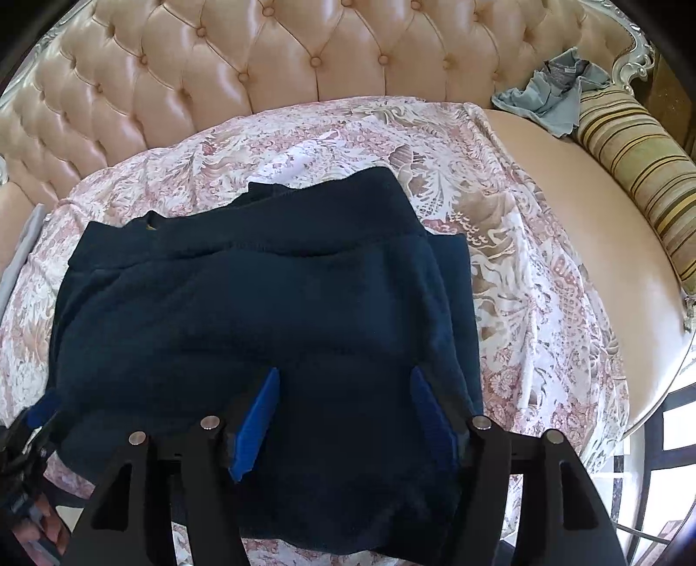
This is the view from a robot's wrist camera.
Input: Measure the straight-line distance from the point at (x=397, y=423) to the point at (x=536, y=202).
A) 27.0 inches B) 10.9 inches C) 17.2 inches
Output: B
Input: Measure the straight-line distance from the point at (x=131, y=325) to the point at (x=508, y=210).
A) 8.0 inches B) 11.8 inches C) 5.5 inches
Output: B
Input: Measure the straight-line distance from the point at (x=425, y=86) to the point at (x=306, y=205).
A) 43.2 inches B) 9.6 inches C) 4.5 inches D) 20.4 inches
Output: D
Input: Report the depth value at the point at (x=425, y=86).
A) 16.7 inches B) 5.8 inches C) 3.4 inches D) 9.8 inches
Output: A
Input: I want the one farther from the camera, the point at (x=508, y=210) or the point at (x=397, y=423).
A) the point at (x=508, y=210) B) the point at (x=397, y=423)
Output: A
